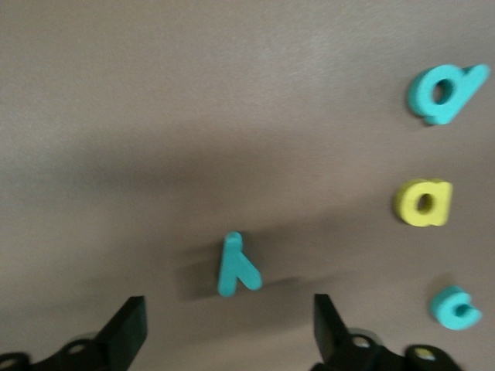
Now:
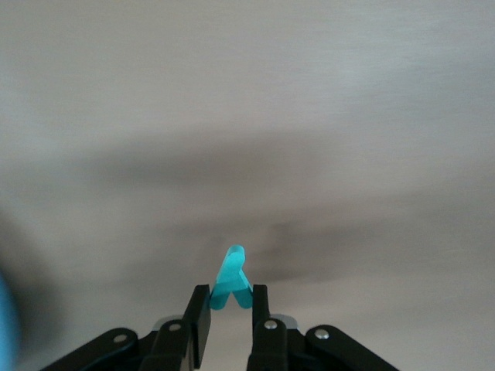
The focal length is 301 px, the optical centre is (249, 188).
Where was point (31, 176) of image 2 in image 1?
out of view
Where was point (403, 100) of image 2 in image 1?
[241, 27]
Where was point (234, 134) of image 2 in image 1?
[45, 81]
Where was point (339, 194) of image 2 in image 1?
[184, 147]
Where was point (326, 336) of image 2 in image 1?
on the gripper
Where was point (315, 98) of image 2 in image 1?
[136, 30]
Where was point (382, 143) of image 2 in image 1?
[225, 81]
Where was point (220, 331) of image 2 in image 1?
[78, 324]
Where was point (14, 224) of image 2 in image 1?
out of view
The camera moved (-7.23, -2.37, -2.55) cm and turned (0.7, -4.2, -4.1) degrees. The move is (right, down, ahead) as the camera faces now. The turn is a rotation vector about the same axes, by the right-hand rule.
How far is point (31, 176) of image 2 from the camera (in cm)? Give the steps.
In image 1: out of view, so can't triangulate
Depth ≈ 18.4 cm
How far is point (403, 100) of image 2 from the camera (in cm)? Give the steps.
In image 1: (241, 27)
Lens distortion: small
Corrected for the turn = (241, 27) rotated by (-0.7, 4.2, 4.1) degrees = (274, 32)
Parallax in x = 274 - 403 = -129 px
Pixels from centre = 274 - 249 = 25 px
Depth = (focal length × move right - pixels from centre × move ahead) / parallax = (301 × (-7.23) - 25 × (-2.55)) / (-129) = (-2176.23 - (-63.75)) / (-129) = -2112.48 / (-129) = 16.4 cm
